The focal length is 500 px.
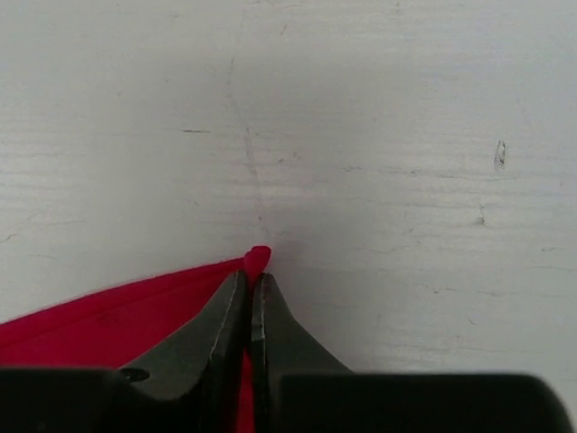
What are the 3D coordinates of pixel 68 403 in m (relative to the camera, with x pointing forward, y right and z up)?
(0.031, -0.014, -0.012)

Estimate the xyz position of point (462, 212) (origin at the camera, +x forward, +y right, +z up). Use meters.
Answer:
(0.143, 0.050, 0.001)

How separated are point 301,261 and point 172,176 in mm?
47

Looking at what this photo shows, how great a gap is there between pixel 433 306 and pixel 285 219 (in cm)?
5.1

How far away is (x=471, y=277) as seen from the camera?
0.14 m

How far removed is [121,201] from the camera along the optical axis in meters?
0.15

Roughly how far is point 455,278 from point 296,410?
0.12 m

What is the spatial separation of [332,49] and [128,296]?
96mm

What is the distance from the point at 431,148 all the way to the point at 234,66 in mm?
62

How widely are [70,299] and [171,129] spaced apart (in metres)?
0.06

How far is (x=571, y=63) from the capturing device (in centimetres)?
13.8

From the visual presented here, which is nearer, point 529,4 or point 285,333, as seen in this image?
point 285,333

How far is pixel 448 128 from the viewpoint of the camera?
5.59 inches

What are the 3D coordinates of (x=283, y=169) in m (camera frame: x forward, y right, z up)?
(0.147, -0.002, 0.014)

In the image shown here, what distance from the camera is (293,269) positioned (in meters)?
0.15

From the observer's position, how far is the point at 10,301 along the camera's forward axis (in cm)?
15.8

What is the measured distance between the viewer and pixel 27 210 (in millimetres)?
155

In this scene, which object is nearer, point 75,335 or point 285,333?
point 285,333

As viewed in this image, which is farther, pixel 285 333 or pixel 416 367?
pixel 416 367

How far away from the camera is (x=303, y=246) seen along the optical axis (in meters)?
0.15

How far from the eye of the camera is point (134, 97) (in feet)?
0.49
